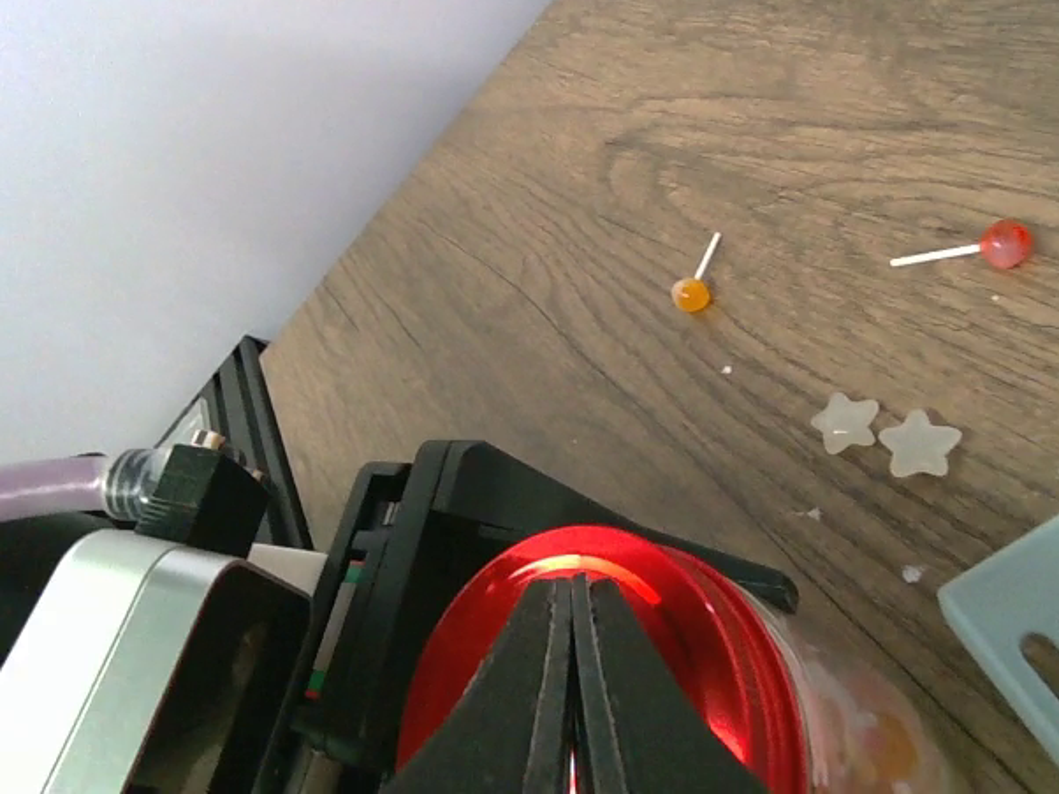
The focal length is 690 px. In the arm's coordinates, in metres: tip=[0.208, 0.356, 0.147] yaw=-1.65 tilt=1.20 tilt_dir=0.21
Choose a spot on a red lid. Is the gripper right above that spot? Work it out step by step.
Red lid: at (709, 634)
Going straight down, the gripper lands at: (570, 619)
Offset right in the picture ≈ 0.016 m
Offset up in the picture ≈ -0.004 m
Picture right, in the arm's axes = (cos(yaw), sin(yaw)) = (cos(-1.65), sin(-1.65)) = (-0.079, -0.997)
Picture up, in the arm's axes = (-sin(yaw), cos(yaw)) = (0.997, -0.079)
Move = offset right × picture right + offset up × picture up = 0.016 × (-0.079, -0.997) + (-0.004) × (0.997, -0.079) = (-0.005, -0.016) m
Goal = tip + move = (0.208, 0.356) + (-0.005, -0.016) = (0.203, 0.340) m
Length of the move = √((-0.005)² + (-0.016)²) = 0.017 m
Lined up (within 0.02 m)? 0.017 < 0.02, so yes
